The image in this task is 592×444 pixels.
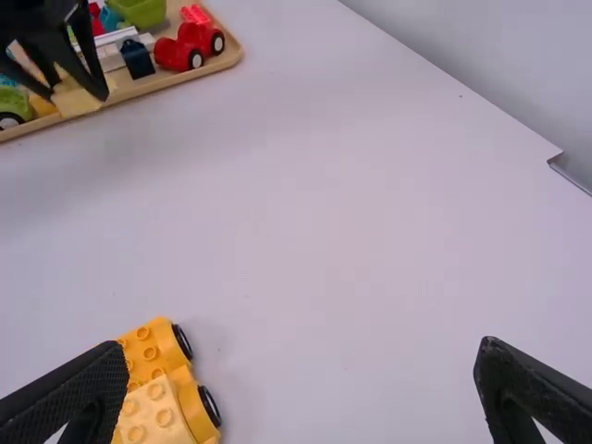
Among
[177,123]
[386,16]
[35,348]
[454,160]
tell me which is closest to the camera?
[35,348]

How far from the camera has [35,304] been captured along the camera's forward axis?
287mm

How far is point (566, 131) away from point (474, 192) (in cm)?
14.1

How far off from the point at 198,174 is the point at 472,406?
0.990ft

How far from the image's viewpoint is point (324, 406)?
0.23 meters

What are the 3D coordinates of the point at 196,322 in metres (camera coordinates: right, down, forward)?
(-0.076, 0.072, 0.272)

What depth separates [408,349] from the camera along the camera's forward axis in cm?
25.2

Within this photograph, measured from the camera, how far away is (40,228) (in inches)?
13.11

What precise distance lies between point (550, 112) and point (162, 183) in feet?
1.35

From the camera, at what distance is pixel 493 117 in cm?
40.0

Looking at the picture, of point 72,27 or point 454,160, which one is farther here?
point 454,160

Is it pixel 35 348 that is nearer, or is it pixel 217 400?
pixel 217 400

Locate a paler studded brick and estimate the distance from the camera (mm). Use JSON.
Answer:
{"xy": [158, 411], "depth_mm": 197}

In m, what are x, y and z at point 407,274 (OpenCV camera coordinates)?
(0.087, 0.038, 0.288)

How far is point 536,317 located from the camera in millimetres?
261

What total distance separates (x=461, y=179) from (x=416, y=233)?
3.22 inches

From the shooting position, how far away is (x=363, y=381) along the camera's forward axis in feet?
0.79

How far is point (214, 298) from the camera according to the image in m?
0.28
